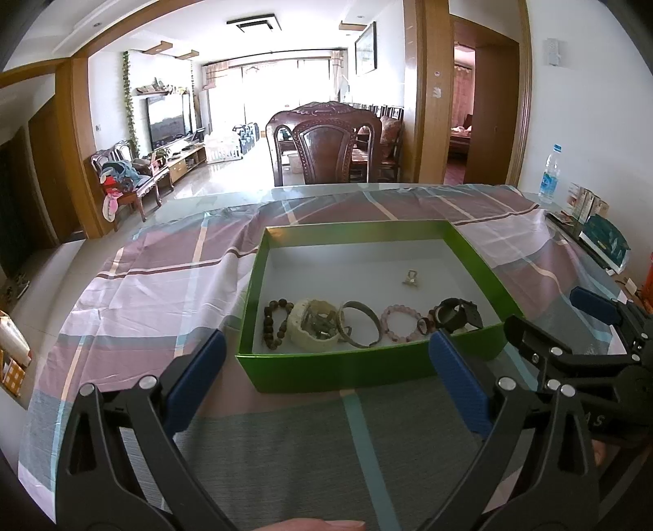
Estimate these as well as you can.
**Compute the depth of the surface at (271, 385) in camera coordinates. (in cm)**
20.6 cm.

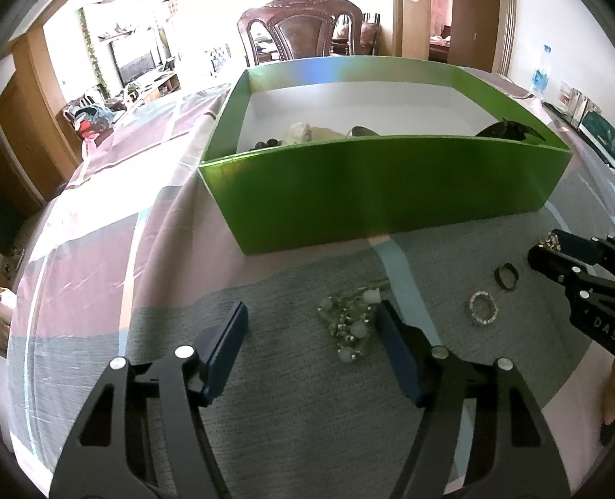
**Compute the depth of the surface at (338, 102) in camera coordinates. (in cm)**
25.3 cm.

